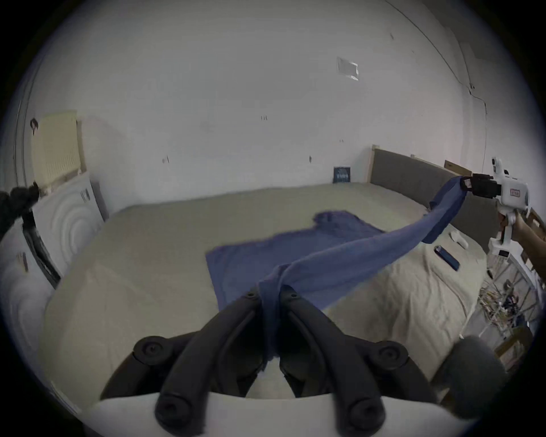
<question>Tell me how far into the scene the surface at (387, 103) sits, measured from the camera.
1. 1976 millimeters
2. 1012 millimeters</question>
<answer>2.</answer>
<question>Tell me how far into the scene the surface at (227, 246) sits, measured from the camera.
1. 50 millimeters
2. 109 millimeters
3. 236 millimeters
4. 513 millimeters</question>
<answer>4.</answer>
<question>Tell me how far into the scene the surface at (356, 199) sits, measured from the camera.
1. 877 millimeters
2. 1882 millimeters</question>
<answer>1.</answer>
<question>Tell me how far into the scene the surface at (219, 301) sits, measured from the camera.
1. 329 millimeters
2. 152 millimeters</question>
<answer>1.</answer>
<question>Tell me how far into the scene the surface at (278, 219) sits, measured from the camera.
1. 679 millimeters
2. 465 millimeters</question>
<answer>1.</answer>
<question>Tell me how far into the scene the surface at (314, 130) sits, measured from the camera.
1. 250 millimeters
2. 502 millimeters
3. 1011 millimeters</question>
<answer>3.</answer>
